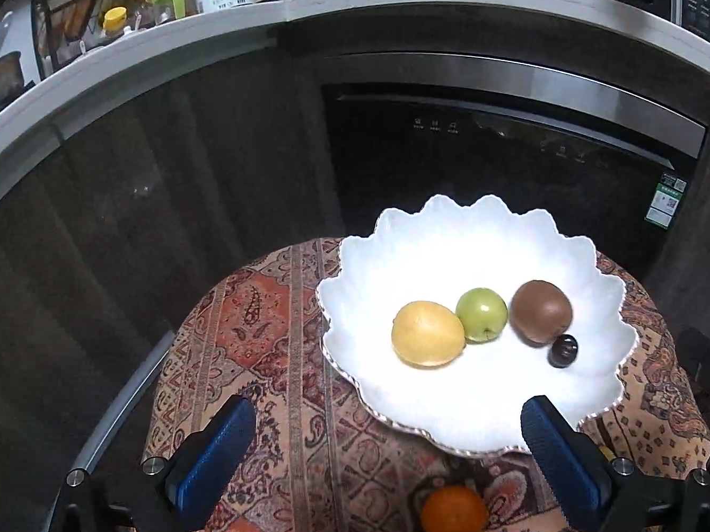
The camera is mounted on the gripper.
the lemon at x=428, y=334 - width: 62 mm
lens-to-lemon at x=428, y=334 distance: 261 mm
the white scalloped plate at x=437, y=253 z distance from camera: 358 mm
